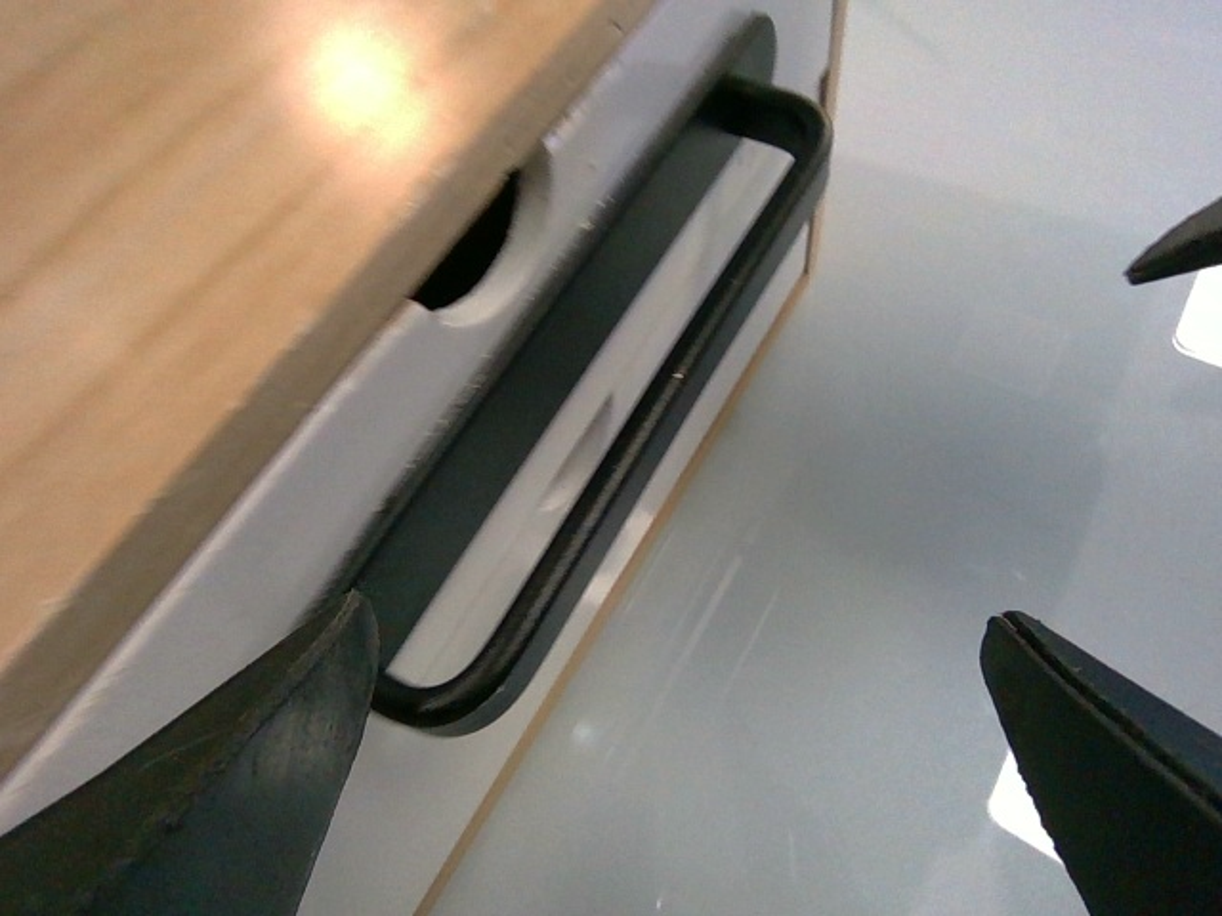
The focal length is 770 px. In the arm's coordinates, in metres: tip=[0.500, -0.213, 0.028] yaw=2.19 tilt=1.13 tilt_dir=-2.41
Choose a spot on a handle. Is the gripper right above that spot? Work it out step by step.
Handle: pixel (749, 109)
Spot straight below the gripper: (751, 841)
Offset right in the image ≈ 0.022 m
Offset up in the image ≈ 0.136 m
Image right, in the arm's axes = (cos(yaw), sin(yaw)) = (cos(2.19), sin(2.19)) = (-0.580, 0.814)
Image up, in the arm's axes = (-sin(yaw), cos(yaw)) = (-0.814, -0.580)
Move = offset right · image right + offset up · image up = 0.022 · (-0.580, 0.814) + 0.136 · (-0.814, -0.580) = (-0.123, -0.061) m
Goal = tip + move = (0.500, -0.213) + (-0.123, -0.061) = (0.377, -0.274) m
Length of the move = √((-0.123)² + (-0.061)²) = 0.137 m
Lined up (within 0.02 m)? 0.137 ≥ 0.02, so no
